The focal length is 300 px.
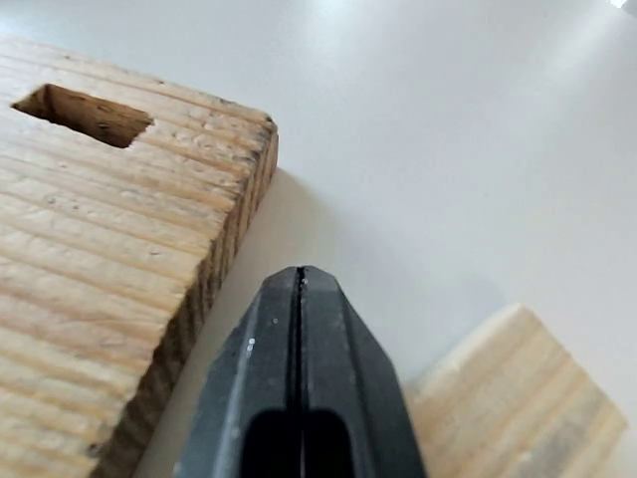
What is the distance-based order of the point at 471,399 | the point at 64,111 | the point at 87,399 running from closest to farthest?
the point at 87,399, the point at 471,399, the point at 64,111

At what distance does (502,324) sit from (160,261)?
0.101 metres

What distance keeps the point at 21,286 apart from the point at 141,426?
42 millimetres

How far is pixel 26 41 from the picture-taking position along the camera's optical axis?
0.106 m

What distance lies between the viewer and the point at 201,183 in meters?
0.088

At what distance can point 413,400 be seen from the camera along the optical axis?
0.081 meters

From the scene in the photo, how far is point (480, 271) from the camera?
0.370 ft

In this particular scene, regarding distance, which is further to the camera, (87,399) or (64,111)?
(64,111)

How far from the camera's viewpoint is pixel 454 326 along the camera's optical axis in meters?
0.099

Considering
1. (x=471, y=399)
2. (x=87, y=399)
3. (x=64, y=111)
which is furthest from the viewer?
(x=64, y=111)

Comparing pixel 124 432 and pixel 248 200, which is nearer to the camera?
pixel 124 432

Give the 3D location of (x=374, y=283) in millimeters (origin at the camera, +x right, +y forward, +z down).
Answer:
(23, 105, 9)

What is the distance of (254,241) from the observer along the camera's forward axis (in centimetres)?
10.9

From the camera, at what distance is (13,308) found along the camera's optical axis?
6.6 centimetres

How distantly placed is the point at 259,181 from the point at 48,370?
76 mm

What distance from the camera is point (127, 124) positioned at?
10.2 cm

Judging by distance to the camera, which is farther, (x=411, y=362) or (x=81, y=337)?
(x=411, y=362)

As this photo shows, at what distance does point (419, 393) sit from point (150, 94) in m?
0.125

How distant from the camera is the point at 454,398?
0.265 feet

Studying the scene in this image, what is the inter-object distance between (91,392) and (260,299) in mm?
40

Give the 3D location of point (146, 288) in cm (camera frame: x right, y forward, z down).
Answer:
(-3.9, 7.2, 0.7)

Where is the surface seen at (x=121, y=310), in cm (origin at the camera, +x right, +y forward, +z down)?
(-4.3, 6.9, 1.2)

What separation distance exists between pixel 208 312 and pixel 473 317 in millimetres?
86
